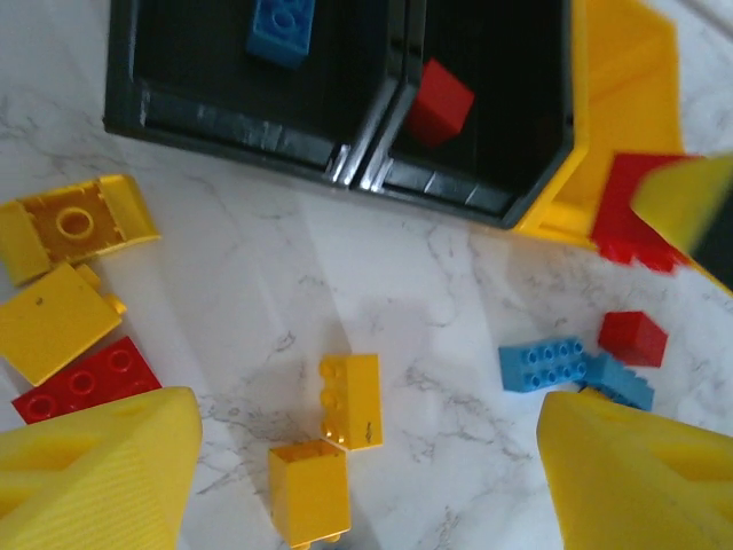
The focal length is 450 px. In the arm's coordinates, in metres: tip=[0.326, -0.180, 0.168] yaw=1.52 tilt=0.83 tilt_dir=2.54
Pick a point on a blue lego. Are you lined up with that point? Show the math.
Blue lego: pixel (278, 39)
Spot straight below the gripper: (220, 371)
Gap right in the image ≈ 0.014 m
Gap up in the image ≈ 0.177 m
Image right, in the arm's axes = (cos(yaw), sin(yaw)) = (cos(1.52), sin(1.52)) = (0.051, 0.999)
Image up, in the arm's axes = (-sin(yaw), cos(yaw)) = (-0.999, 0.051)
Move = gap right · image right + gap up · image up = 0.014 · (0.051, 0.999) + 0.177 · (-0.999, 0.051) = (-0.176, 0.023) m
Target = tip + move = (0.326, -0.180) + (-0.176, 0.023) = (0.150, -0.157) m
Length of the move = √((-0.176)² + 0.023²) = 0.177 m
Lined up (within 0.02 m)? 0.177 ≥ 0.02, so no
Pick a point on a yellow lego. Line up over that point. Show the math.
Yellow lego: pixel (349, 395)
Spot straight below the gripper: (220, 371)
Gap right in the image ≈ 0.060 m
Gap up in the image ≈ -0.011 m
Image right, in the arm's axes = (cos(yaw), sin(yaw)) = (cos(1.52), sin(1.52)) = (0.051, 0.999)
Image up, in the arm's axes = (-sin(yaw), cos(yaw)) = (-0.999, 0.051)
Move = gap right · image right + gap up · image up = 0.060 · (0.051, 0.999) + (-0.011) · (-0.999, 0.051) = (0.014, 0.059) m
Target = tip + move = (0.326, -0.180) + (0.014, 0.059) = (0.340, -0.121) m
Length of the move = √(0.014² + 0.059²) = 0.061 m
Lined up before moving (within 0.02 m)? 0.061 ≥ 0.02, so no
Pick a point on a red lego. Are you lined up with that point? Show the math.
Red lego: pixel (112, 375)
Spot straight below the gripper: (220, 371)
Gap right in the image ≈ -0.049 m
Gap up in the image ≈ 0.001 m
Image right, in the arm's axes = (cos(yaw), sin(yaw)) = (cos(1.52), sin(1.52)) = (0.051, 0.999)
Image up, in the arm's axes = (-sin(yaw), cos(yaw)) = (-0.999, 0.051)
Move = gap right · image right + gap up · image up = -0.049 · (0.051, 0.999) + 0.001 · (-0.999, 0.051) = (-0.003, -0.049) m
Target = tip + move = (0.326, -0.180) + (-0.003, -0.049) = (0.323, -0.229) m
Length of the move = √((-0.003)² + (-0.049)²) = 0.049 m
Lined up (within 0.02 m)? 0.049 ≥ 0.02, so no
